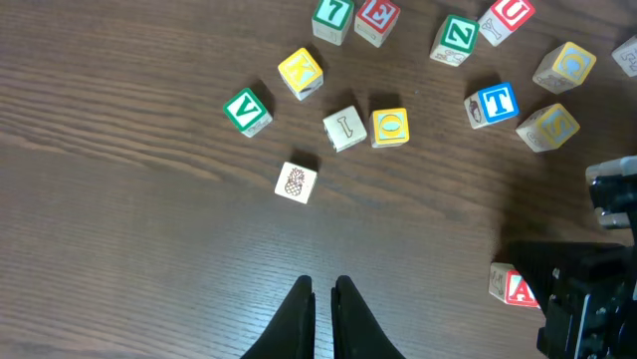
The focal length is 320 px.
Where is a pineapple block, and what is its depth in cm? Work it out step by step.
Location: (297, 178)
Opposite edges: (279, 176), (311, 188)
Size in pixels = sqrt((311 - 279)^2 + (188 - 176)^2) = 34 px
True size ≈ 3.1 cm
Distance = focal length * true size / size in pixels = 320 * 3.1 / 34 = 29.2 cm
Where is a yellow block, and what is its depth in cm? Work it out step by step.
Location: (575, 60)
Opposite edges: (559, 54), (589, 72)
Size in pixels = sqrt((589 - 559)^2 + (72 - 54)^2) = 35 px
True size ≈ 3.0 cm
Distance = focal length * true size / size in pixels = 320 * 3.0 / 35 = 27.4 cm
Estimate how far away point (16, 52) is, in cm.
32.6
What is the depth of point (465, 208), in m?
0.311
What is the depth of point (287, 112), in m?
0.318
